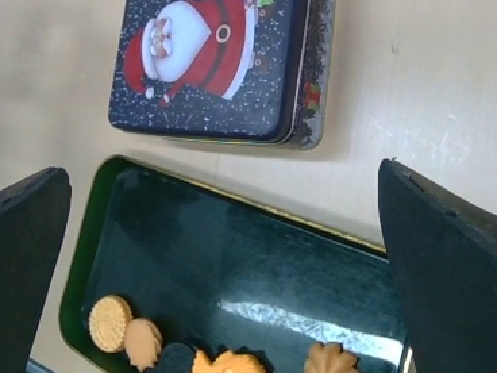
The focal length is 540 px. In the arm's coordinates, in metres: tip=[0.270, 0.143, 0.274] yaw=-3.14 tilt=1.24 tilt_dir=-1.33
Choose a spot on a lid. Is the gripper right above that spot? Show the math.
Lid: pixel (215, 15)
Going straight down, the gripper lands at: (445, 226)
Error right in the picture ~ -0.131 m
Error up in the picture ~ 0.156 m
Picture right, in the arm's axes = (cos(yaw), sin(yaw)) = (cos(-3.14), sin(-3.14)) = (-1.000, -0.002)
Picture up, in the arm's axes = (-sin(yaw), cos(yaw)) = (0.002, -1.000)
Move = error right * picture right + error up * picture up = -0.131 * (-1.000, -0.002) + 0.156 * (0.002, -1.000) = (0.131, -0.156) m
Goal = tip + move = (0.270, 0.143) + (0.131, -0.156) = (0.401, -0.013) m
Distance to move = sqrt(0.131**2 + (-0.156)**2) = 0.204 m
Lined up (within 0.02 m)? 0.204 >= 0.02, so no
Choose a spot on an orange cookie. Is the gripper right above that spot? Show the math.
Orange cookie: pixel (110, 314)
Going straight down, the gripper lands at: (445, 226)
Error right in the picture ~ -0.290 m
Error up in the picture ~ -0.064 m
Picture right, in the arm's axes = (cos(yaw), sin(yaw)) = (cos(-3.14), sin(-3.14)) = (-1.000, -0.002)
Picture up, in the arm's axes = (-sin(yaw), cos(yaw)) = (0.002, -1.000)
Move = error right * picture right + error up * picture up = -0.290 * (-1.000, -0.002) + (-0.064) * (0.002, -1.000) = (0.290, 0.065) m
Goal = tip + move = (0.270, 0.143) + (0.290, 0.065) = (0.560, 0.208) m
Distance to move = sqrt(0.290**2 + 0.065**2) = 0.297 m
Lined up (within 0.02 m)? 0.297 >= 0.02, so no
